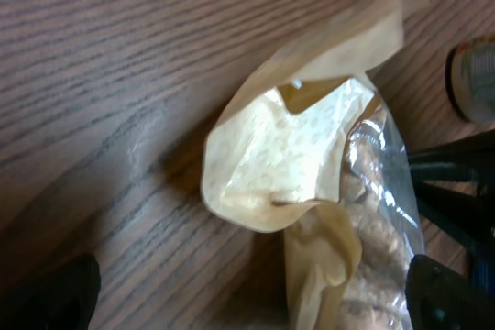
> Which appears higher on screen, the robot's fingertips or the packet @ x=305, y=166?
The packet @ x=305, y=166.
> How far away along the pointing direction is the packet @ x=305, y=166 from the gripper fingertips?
About 0.039 m.
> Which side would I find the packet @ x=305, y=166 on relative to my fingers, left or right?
Right.
